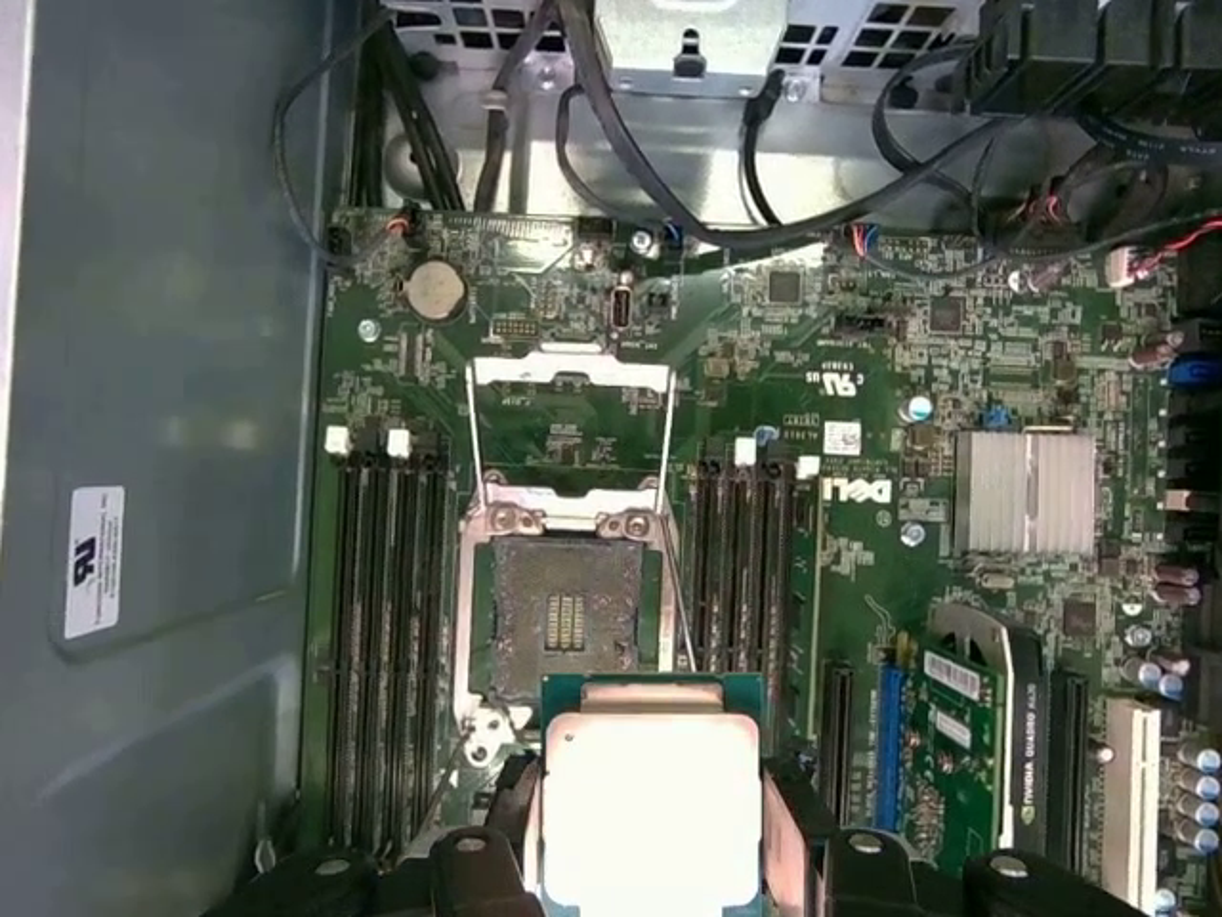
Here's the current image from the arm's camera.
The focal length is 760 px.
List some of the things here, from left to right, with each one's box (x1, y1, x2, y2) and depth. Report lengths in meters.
1. black cable: [271, 11, 393, 267], 0.253 m
2. green motherboard: [302, 214, 1178, 869], 0.267 m
3. black cable: [370, 23, 464, 210], 0.281 m
4. black cable: [474, 0, 556, 212], 0.283 m
5. black cable: [554, 86, 661, 225], 0.249 m
6. black cable: [559, 0, 999, 250], 0.197 m
7. black cable: [741, 71, 785, 225], 0.272 m
8. black cable: [867, 208, 1222, 281], 0.258 m
9. black cable: [871, 44, 978, 222], 0.257 m
10. silver heatsink: [953, 432, 1096, 554], 0.256 m
11. black cable: [968, 122, 1020, 245], 0.262 m
12. black cable: [1052, 160, 1167, 214], 0.256 m
13. black cable: [1077, 113, 1222, 170], 0.211 m

